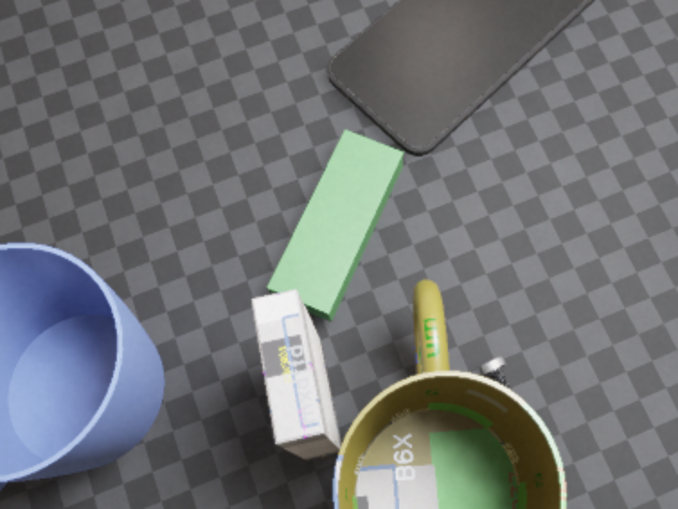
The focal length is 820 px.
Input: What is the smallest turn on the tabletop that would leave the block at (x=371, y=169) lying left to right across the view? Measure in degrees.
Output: 66
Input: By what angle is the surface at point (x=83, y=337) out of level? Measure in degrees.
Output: 0
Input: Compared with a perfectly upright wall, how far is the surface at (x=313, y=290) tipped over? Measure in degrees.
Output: 90
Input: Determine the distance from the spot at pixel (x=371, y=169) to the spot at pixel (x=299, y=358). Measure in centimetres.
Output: 13.3
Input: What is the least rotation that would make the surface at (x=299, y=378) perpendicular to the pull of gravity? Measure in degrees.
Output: 0
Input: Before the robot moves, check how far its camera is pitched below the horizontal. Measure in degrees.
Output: 73
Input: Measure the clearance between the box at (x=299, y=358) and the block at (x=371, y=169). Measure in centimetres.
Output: 1.1
